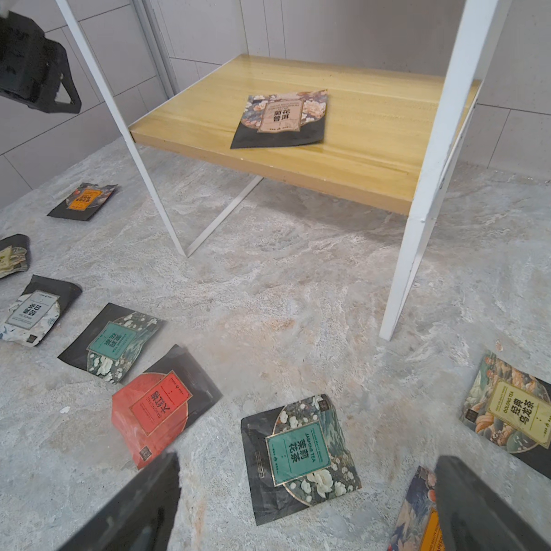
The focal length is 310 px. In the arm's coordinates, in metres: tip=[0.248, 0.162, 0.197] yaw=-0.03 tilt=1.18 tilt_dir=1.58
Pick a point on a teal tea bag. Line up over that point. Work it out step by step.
Teal tea bag: pixel (297, 453)
Where the gripper would land: (328, 535)
Gap right in the picture ≈ -0.026 m
Gap up in the picture ≈ 0.053 m
Picture right, in the arm's axes = (cos(yaw), sin(yaw)) = (cos(-0.03), sin(-0.03)) = (1.000, -0.030)
Picture up, in the arm's axes = (-sin(yaw), cos(yaw)) = (0.030, 1.000)
Move = gap right × picture right + gap up × picture up = -0.026 × (1.000, -0.030) + 0.053 × (0.030, 1.000) = (-0.024, 0.054) m
Target = tip + move = (0.248, 0.162) + (-0.024, 0.054) = (0.224, 0.216) m
Distance to move = √((-0.024)² + 0.054²) = 0.059 m
Lined up already (within 0.02 m)? 0.059 ≥ 0.02, so no
